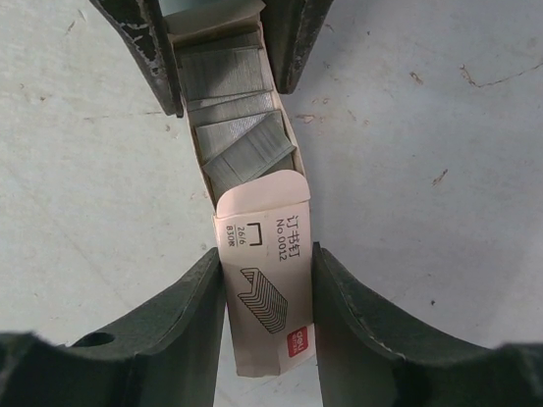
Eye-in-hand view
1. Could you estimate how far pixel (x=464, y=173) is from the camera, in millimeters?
The depth is 156 mm.
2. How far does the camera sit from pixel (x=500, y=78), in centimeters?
Somewhere near 14.6 cm.
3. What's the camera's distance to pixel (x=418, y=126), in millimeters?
Around 147 mm.
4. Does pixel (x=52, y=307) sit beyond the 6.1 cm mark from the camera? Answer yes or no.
Yes.
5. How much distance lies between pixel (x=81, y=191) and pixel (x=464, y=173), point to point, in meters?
Close to 0.135 m.
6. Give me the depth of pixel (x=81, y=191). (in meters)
Its depth is about 0.138 m.
